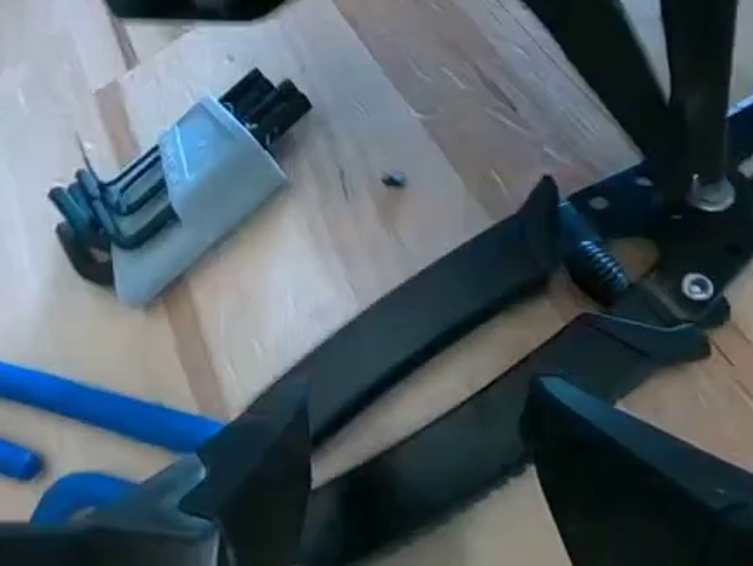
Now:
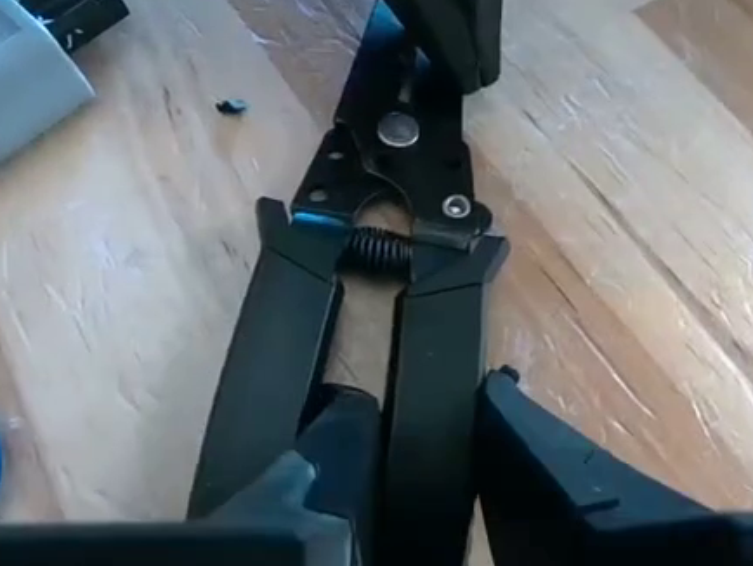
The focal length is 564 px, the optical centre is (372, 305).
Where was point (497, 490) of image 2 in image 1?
on the gripper
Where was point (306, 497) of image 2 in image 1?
on the gripper
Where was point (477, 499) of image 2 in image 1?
on the gripper
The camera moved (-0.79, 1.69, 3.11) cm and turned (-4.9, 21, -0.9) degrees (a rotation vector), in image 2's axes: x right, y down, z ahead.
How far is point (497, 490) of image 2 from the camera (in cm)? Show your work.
Same point in image 1: it moves with the camera, so can't triangulate
Estimated depth ≈ 8.4 cm
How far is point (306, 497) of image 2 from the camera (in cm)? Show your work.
Same point in image 1: it moves with the camera, so can't triangulate
Estimated depth ≈ 6.2 cm
